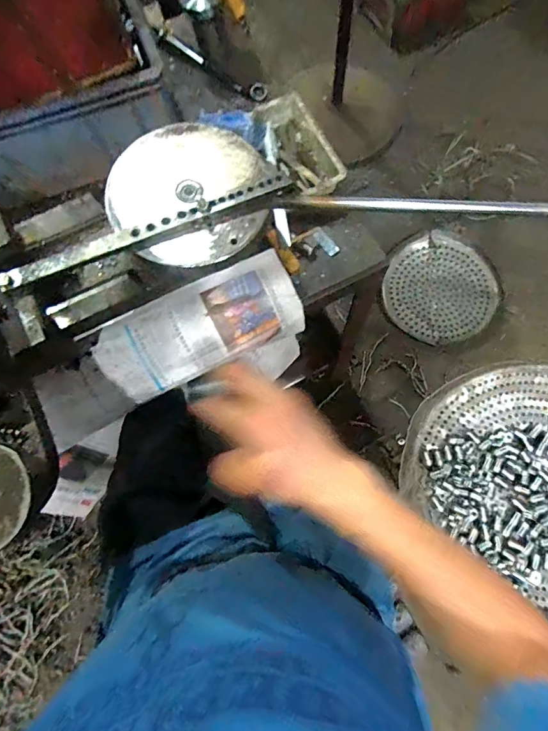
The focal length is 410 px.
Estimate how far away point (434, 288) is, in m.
1.32
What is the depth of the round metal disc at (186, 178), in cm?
47.8
